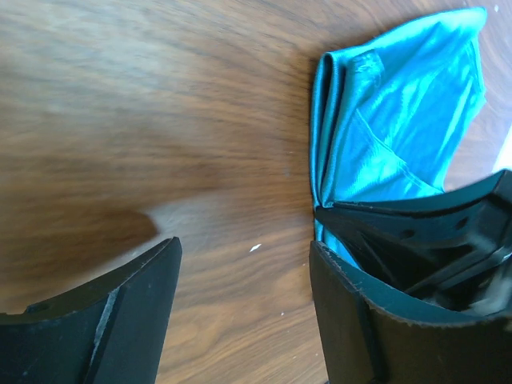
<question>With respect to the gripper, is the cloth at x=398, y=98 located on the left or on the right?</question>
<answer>Right, that's it.</answer>
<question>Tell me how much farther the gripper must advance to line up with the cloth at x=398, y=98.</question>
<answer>6.2 inches in the pointing direction.</answer>
